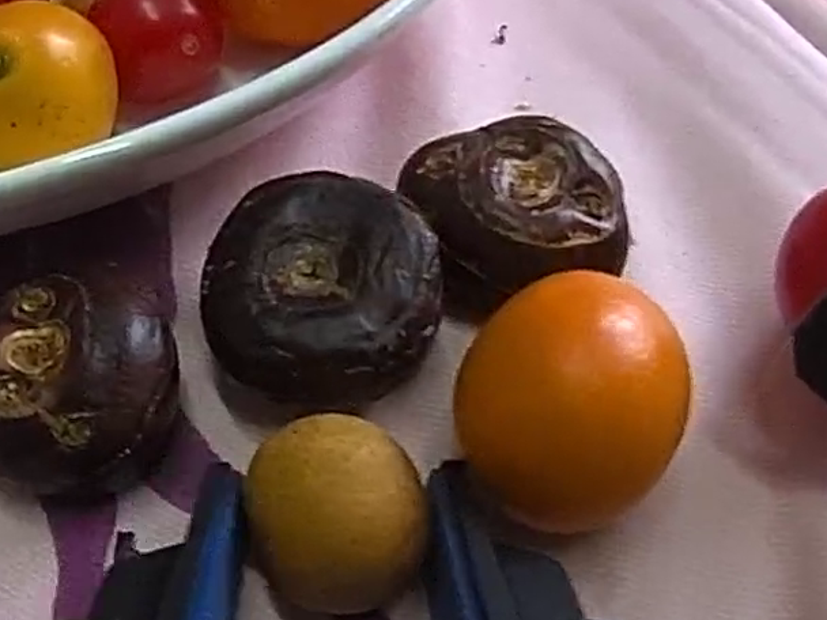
Tell me the width of the orange at x=573, y=386 in the real world. Answer in mm.
Answer: ~36 millimeters.
Distance of the orange at x=573, y=386 from the lens (mm)?
Answer: ~107 millimeters.
Quick one: depth of the dark fruit at x=324, y=269 (mm)?
Answer: ~130 millimeters.
